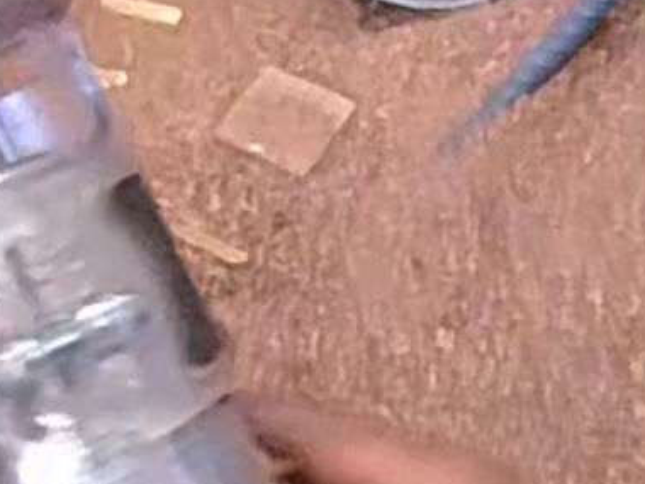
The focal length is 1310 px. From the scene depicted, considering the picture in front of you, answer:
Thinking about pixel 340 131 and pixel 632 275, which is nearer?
pixel 632 275

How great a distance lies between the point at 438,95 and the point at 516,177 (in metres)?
0.100

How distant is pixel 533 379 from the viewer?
73.7 centimetres

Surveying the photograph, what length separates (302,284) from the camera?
80.7 cm

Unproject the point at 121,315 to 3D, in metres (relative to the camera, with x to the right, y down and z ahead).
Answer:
(-0.041, 0.015, 0.274)

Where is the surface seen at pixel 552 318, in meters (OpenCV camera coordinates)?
(0.131, 0.043, 0.745)

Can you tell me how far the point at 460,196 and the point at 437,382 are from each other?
11.4 centimetres

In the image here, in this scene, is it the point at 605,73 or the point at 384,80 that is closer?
the point at 605,73

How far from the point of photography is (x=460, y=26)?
0.885 metres

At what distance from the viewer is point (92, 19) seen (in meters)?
0.963

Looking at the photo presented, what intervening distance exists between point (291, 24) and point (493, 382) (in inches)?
13.24

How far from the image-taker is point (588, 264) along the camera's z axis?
74.7 centimetres

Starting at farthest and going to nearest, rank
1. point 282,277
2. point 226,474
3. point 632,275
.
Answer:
point 282,277
point 632,275
point 226,474

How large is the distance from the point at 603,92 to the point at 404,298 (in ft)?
0.567

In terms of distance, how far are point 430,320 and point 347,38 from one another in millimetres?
250

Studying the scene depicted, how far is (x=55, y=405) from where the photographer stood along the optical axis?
278 mm

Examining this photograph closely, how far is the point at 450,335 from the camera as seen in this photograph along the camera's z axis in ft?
2.489

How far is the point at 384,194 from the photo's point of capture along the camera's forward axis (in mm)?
818

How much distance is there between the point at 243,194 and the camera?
0.850 metres

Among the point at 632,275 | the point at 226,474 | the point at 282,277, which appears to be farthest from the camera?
the point at 282,277

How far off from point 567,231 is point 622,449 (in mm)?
127

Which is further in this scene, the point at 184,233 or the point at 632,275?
the point at 184,233

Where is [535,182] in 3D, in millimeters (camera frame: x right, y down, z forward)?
(126, -35, 769)
